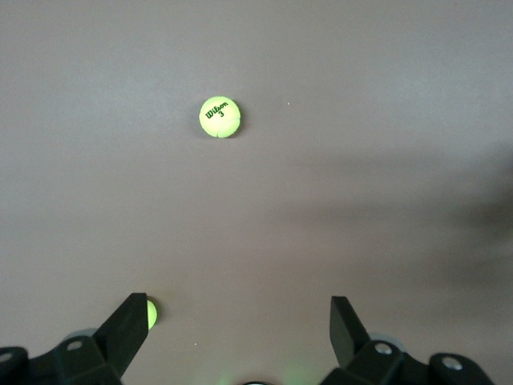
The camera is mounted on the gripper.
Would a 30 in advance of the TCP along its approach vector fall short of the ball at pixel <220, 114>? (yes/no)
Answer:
No
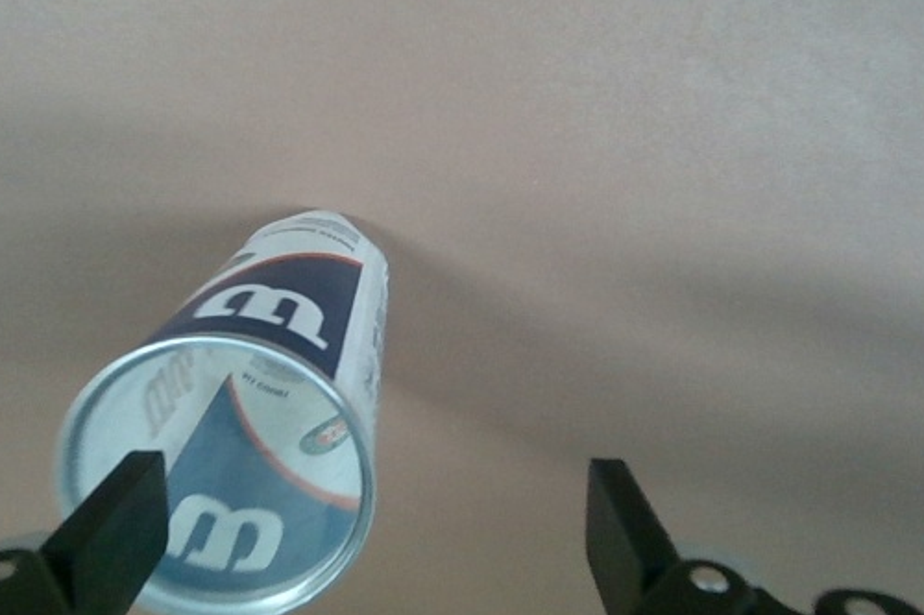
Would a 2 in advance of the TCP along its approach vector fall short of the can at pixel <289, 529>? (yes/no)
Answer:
No
